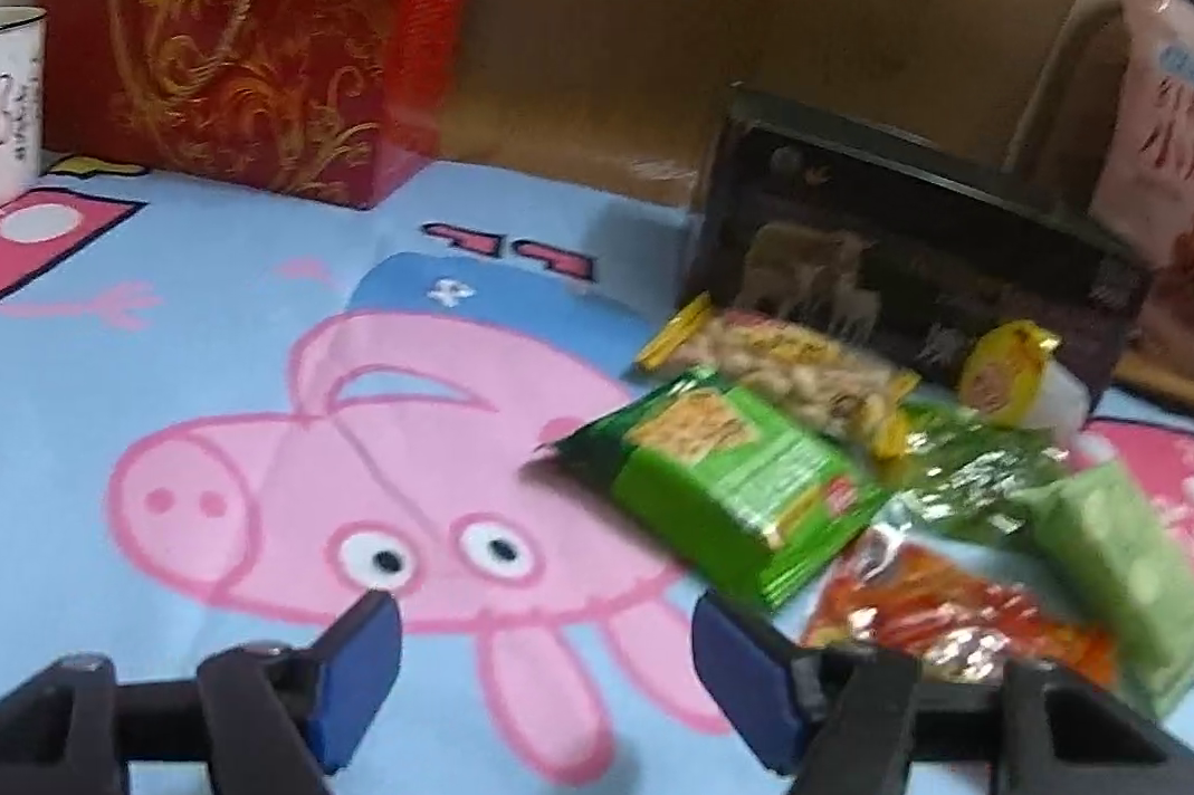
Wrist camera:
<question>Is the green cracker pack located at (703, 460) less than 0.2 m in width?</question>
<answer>Yes</answer>
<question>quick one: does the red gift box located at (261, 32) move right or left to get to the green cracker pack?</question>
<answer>Right</answer>
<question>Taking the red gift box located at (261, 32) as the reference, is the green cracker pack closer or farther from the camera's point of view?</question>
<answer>Closer</answer>
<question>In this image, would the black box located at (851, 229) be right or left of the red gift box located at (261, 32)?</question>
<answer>Right</answer>
